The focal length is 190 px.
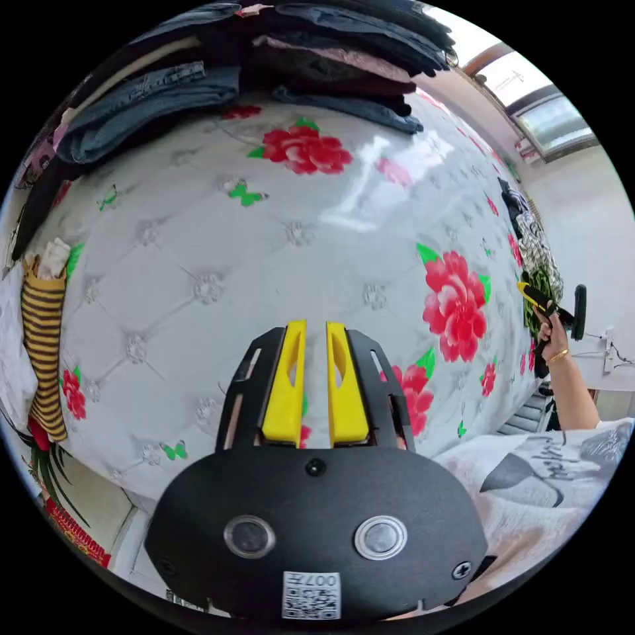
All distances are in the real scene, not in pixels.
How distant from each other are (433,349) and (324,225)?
0.810 feet

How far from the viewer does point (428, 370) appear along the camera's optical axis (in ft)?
0.845

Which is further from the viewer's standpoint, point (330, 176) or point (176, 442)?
point (330, 176)

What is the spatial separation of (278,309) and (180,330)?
0.386 feet

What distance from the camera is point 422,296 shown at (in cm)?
25.9

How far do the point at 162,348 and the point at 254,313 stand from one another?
0.123 meters

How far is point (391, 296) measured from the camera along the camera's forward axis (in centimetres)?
24.5

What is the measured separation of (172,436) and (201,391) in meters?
0.082

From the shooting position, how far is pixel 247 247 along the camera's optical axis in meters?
0.202

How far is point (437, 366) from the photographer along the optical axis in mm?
263

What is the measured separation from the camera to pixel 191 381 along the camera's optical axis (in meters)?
0.178

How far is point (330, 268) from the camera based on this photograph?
22.6cm

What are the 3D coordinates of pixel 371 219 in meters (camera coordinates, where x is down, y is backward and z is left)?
(-0.155, -0.247, -0.078)

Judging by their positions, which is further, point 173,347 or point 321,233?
point 321,233

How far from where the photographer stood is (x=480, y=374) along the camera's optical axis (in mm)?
297

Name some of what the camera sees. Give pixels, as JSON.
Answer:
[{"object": "yellow-and-brown striped cloth", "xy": [43, 344]}]

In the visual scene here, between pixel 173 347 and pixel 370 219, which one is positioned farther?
pixel 370 219

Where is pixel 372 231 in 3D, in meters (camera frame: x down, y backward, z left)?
(-0.132, -0.246, -0.077)
